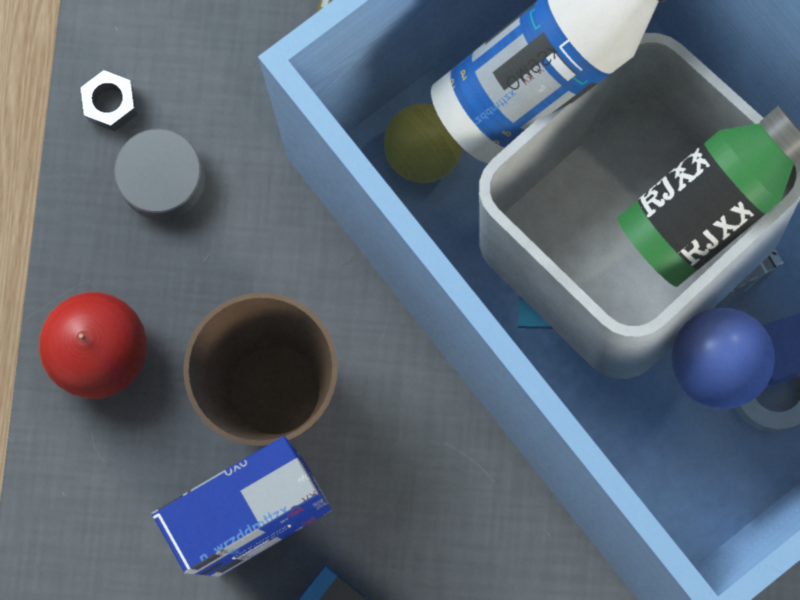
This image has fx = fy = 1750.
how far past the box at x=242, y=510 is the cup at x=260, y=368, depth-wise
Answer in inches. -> 7.2
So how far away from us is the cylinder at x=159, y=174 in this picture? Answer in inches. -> 44.1
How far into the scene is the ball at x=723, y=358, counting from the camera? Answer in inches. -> 37.4
